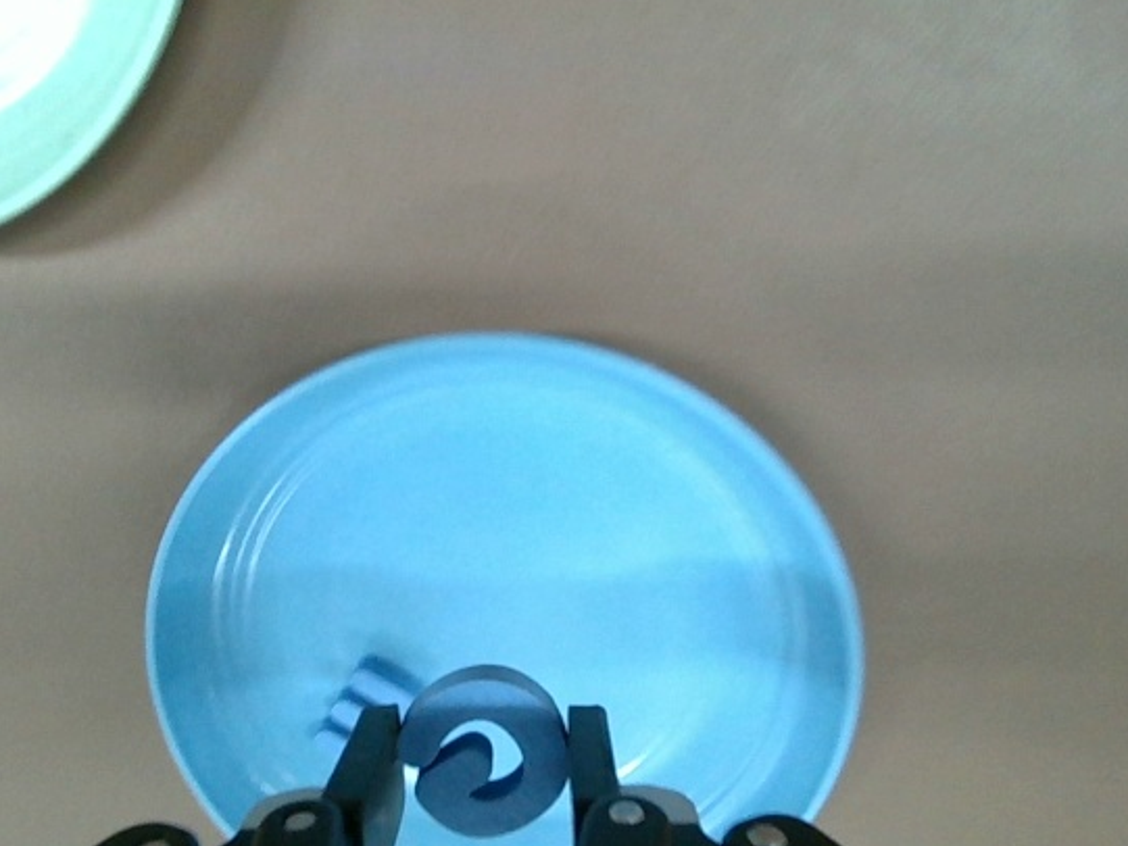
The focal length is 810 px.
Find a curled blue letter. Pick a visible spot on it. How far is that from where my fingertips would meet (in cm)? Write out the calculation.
Where the fingertips would meet: pixel (483, 744), depth ~ 16.4 cm
Curled blue letter: pixel (474, 755), depth ~ 14.6 cm
Forward = object depth - fingertip depth = 14.6 - 16.4 = -1.8 cm
Right of the fingertips ~ 0.0 cm
Down from the fingertips ~ -0.5 cm
Straight-line distance = sqrt(forward**2 + right**2 + down**2) = sqrt((-1.8)**2 + 0.0**2 + (-0.5)**2) = 1.9 cm
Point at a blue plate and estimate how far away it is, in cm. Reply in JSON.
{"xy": [699, 553], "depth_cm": 22.9}
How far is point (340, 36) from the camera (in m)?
0.202
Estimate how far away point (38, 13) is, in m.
0.203
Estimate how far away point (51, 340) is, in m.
0.231
